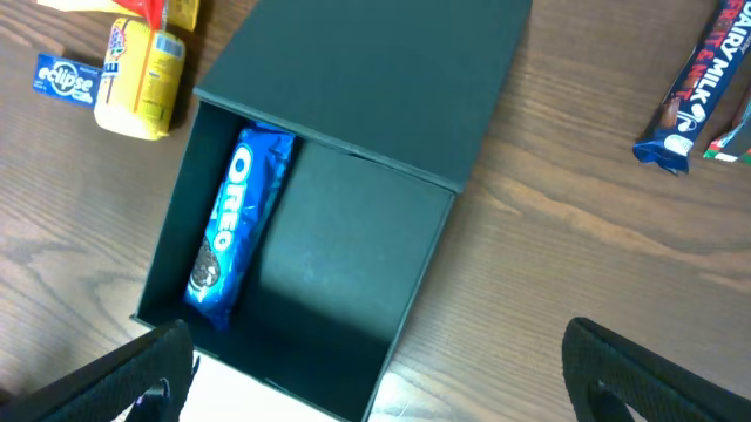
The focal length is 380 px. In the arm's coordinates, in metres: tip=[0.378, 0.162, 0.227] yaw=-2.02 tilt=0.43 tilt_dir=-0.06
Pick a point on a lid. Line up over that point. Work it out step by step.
Lid: pixel (371, 74)
Going straight down, the gripper lands at: (422, 242)
Error right in the image ≈ -0.033 m
Error up in the image ≈ 0.127 m
Image right, in the arm's axes = (cos(yaw), sin(yaw)) = (cos(-2.02), sin(-2.02)) = (-0.434, -0.901)
Image up, in the arm's axes = (-sin(yaw), cos(yaw)) = (0.901, -0.434)
Move = error right × image right + error up × image up = -0.033 × (-0.434, -0.901) + 0.127 × (0.901, -0.434) = (0.129, -0.025) m
Goal = tip + move = (0.378, 0.162) + (0.129, -0.025) = (0.507, 0.137) m
Length of the move = √(0.129² + (-0.025)²) = 0.131 m
Lined up to begin with (within 0.02 m)? 0.131 ≥ 0.02, so no
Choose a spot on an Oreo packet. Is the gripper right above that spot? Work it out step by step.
Oreo packet: pixel (249, 189)
Going straight down, the gripper lands at: (422, 242)
Error right in the image ≈ -0.138 m
Error up in the image ≈ 0.044 m
Image right, in the arm's axes = (cos(yaw), sin(yaw)) = (cos(-2.02), sin(-2.02)) = (-0.434, -0.901)
Image up, in the arm's axes = (-sin(yaw), cos(yaw)) = (0.901, -0.434)
Move = error right × image right + error up × image up = -0.138 × (-0.434, -0.901) + 0.044 × (0.901, -0.434) = (0.100, 0.105) m
Goal = tip + move = (0.378, 0.162) + (0.100, 0.105) = (0.478, 0.267) m
Length of the move = √(0.100² + 0.105²) = 0.145 m
Lined up (within 0.02 m)? 0.145 ≥ 0.02, so no
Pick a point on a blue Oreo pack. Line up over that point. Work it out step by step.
Blue Oreo pack: pixel (66, 80)
Going straight down, the gripper lands at: (422, 242)
Error right in the image ≈ -0.333 m
Error up in the image ≈ 0.149 m
Image right, in the arm's axes = (cos(yaw), sin(yaw)) = (cos(-2.02), sin(-2.02)) = (-0.434, -0.901)
Image up, in the arm's axes = (-sin(yaw), cos(yaw)) = (0.901, -0.434)
Move = error right × image right + error up × image up = -0.333 × (-0.434, -0.901) + 0.149 × (0.901, -0.434) = (0.279, 0.235) m
Goal = tip + move = (0.378, 0.162) + (0.279, 0.235) = (0.657, 0.397) m
Length of the move = √(0.279² + 0.235²) = 0.365 m
Lined up to begin with (within 0.02 m)? 0.365 ≥ 0.02, so no
